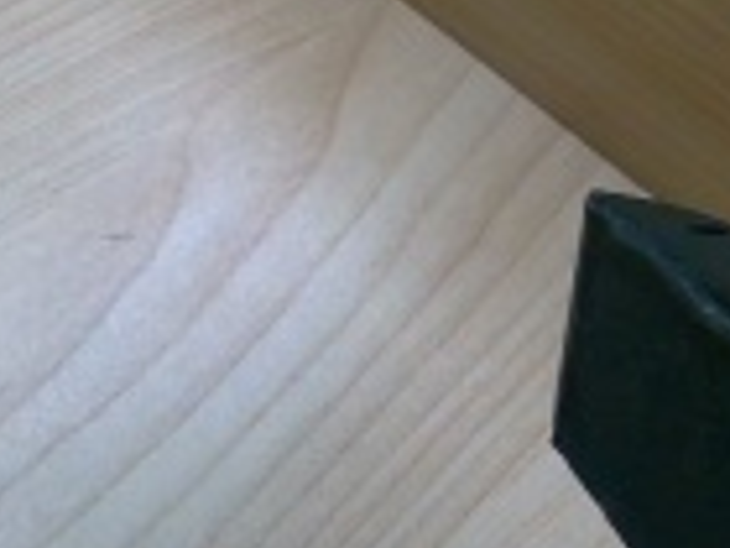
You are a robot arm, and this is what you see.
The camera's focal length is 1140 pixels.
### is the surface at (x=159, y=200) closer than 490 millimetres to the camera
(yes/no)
yes

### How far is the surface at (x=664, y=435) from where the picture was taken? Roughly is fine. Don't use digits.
ninety-five millimetres

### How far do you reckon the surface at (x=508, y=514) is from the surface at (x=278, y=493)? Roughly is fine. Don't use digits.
thirty-five millimetres

